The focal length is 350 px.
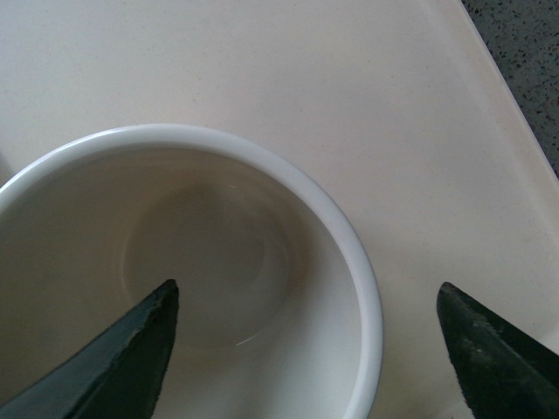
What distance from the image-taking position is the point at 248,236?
0.160 meters

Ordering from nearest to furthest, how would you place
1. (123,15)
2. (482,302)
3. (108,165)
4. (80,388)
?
(80,388), (108,165), (123,15), (482,302)

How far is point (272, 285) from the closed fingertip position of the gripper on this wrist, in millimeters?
63

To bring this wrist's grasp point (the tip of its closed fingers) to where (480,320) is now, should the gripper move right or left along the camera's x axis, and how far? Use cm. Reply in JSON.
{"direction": "right", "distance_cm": 3.9}

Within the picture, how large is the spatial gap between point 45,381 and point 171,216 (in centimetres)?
9.8

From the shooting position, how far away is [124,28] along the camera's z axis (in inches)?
6.00

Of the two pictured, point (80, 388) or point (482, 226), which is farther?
point (482, 226)

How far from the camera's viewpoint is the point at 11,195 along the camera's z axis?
0.073m

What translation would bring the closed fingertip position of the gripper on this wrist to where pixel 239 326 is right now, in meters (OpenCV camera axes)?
(-0.026, 0.030, 0.060)

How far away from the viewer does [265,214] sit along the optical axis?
15.9 cm

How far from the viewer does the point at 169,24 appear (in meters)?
0.154

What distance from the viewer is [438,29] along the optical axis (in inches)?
6.50

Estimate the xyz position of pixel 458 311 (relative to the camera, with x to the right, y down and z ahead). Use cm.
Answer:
(4.6, 2.5, 8.9)

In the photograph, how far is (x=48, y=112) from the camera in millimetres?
151

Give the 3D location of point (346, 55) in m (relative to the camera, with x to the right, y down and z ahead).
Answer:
(0.031, -0.074, 0.162)

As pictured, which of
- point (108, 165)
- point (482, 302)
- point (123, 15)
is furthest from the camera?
point (482, 302)

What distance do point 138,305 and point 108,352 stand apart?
1.6 cm

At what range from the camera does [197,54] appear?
0.156m

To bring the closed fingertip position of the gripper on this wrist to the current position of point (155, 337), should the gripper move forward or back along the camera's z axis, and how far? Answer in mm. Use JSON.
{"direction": "back", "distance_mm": 17}

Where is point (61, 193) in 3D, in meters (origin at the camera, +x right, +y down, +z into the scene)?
(-0.053, -0.005, 0.085)

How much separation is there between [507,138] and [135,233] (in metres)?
0.182

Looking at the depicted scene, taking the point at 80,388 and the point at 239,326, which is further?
the point at 239,326

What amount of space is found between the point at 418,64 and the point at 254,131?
0.086 m

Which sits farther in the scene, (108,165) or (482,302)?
(482,302)

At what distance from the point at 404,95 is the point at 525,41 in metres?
0.069

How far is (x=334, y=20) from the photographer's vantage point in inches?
6.35
